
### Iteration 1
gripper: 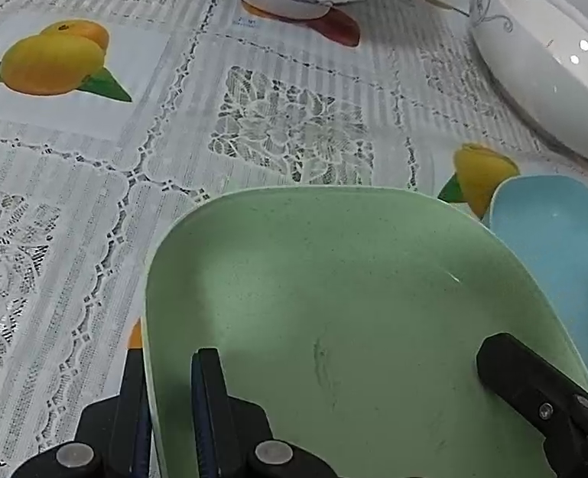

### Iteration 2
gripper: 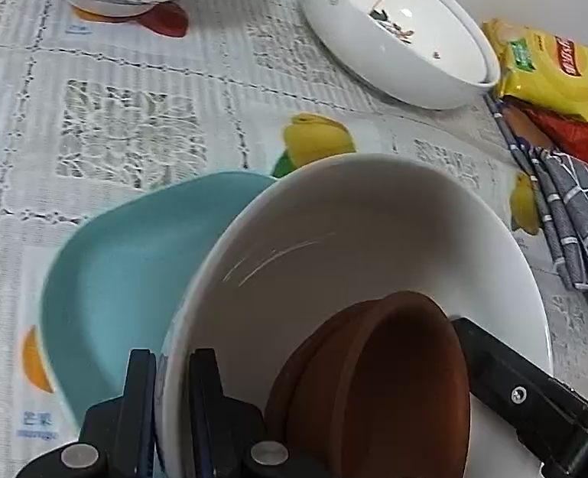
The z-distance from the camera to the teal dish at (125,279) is 183 millimetres.
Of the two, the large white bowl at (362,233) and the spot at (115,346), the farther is the spot at (115,346).
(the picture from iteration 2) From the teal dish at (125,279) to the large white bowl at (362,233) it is 99 millimetres.
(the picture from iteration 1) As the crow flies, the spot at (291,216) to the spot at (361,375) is 61 millimetres.
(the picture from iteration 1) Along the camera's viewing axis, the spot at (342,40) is 292 millimetres out.
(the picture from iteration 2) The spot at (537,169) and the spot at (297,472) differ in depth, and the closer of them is the spot at (297,472).
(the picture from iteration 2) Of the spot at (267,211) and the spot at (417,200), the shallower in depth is the spot at (267,211).
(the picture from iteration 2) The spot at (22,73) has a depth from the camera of 221 millimetres.
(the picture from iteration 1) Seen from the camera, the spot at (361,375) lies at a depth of 158 millimetres.
